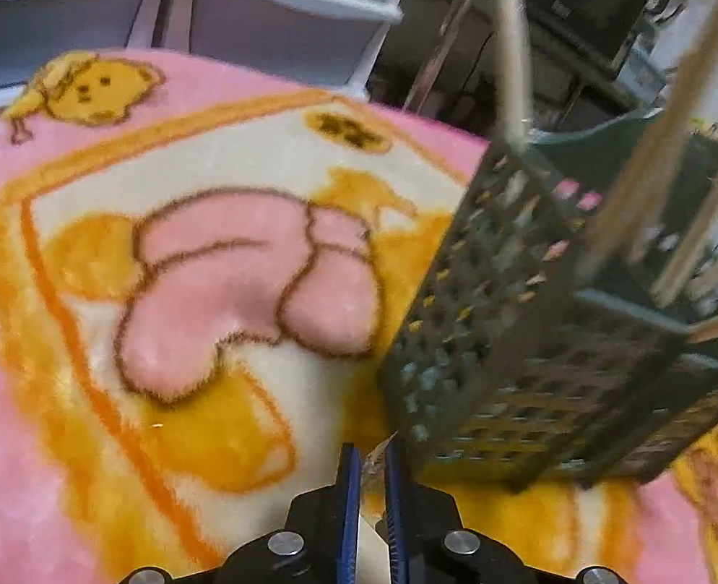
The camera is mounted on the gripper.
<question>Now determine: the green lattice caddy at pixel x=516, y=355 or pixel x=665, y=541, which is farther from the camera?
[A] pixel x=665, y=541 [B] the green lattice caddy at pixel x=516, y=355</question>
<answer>[A]</answer>
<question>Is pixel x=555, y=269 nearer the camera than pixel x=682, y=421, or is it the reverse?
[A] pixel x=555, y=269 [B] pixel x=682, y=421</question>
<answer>[A]</answer>
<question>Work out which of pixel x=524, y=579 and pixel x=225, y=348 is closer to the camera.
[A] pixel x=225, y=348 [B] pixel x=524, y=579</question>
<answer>[B]</answer>
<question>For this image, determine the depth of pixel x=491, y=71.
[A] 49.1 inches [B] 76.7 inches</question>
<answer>[A]</answer>
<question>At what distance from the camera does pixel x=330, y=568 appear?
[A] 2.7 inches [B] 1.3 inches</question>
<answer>[A]</answer>
